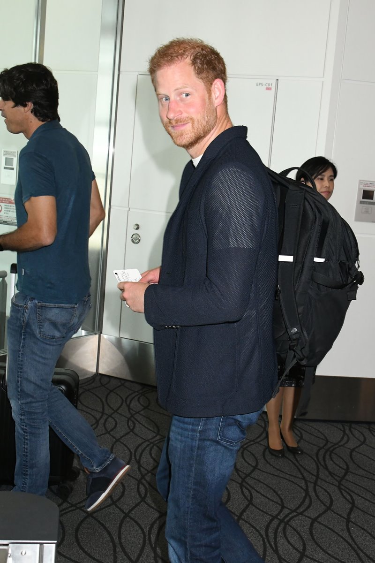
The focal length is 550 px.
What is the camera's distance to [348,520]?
8.78 ft

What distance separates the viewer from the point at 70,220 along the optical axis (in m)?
2.27

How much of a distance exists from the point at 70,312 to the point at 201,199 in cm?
109

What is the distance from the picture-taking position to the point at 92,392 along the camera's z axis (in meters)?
4.09

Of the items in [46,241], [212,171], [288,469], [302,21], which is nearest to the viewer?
[212,171]

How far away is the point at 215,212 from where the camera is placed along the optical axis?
1.35m

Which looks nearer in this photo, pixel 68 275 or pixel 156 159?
pixel 68 275

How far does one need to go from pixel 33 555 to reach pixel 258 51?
12.2 ft

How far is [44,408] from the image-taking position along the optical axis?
7.65 ft

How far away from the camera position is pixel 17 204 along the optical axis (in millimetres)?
2275

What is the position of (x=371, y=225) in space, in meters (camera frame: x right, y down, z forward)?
(1.31, -0.40, 3.90)

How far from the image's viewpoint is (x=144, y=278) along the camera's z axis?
6.04 ft

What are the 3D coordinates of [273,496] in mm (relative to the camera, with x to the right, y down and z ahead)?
(442, 1109, 2840)

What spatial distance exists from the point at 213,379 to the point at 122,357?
10.3 feet

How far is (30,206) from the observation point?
2.14 meters

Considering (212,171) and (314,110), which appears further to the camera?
(314,110)

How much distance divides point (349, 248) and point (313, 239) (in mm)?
243

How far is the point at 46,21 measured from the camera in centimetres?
362

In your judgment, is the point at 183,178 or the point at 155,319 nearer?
the point at 155,319

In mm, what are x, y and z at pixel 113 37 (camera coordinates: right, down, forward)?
(-563, -1845, 4168)

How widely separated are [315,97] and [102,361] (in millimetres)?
2593

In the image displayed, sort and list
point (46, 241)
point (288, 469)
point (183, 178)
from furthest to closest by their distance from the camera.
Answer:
point (288, 469)
point (46, 241)
point (183, 178)

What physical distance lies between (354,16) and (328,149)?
885 millimetres
